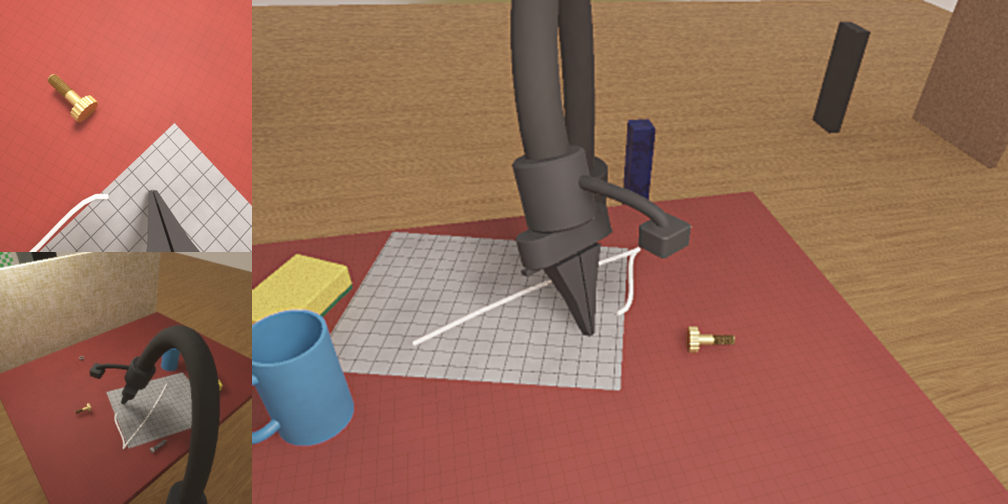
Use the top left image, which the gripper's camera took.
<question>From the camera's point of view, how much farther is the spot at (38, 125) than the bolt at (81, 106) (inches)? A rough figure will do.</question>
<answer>approx. 1 in</answer>
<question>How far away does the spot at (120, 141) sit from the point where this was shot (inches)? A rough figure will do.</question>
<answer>approx. 6 in</answer>
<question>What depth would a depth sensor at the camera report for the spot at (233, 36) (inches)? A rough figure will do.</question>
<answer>approx. 6 in</answer>
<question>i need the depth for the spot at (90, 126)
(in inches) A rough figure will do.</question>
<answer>approx. 6 in</answer>
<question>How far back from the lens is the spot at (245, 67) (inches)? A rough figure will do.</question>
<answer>approx. 6 in</answer>
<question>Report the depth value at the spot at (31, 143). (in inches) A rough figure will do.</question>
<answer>approx. 5 in</answer>
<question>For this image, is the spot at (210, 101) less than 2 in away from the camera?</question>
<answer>no</answer>
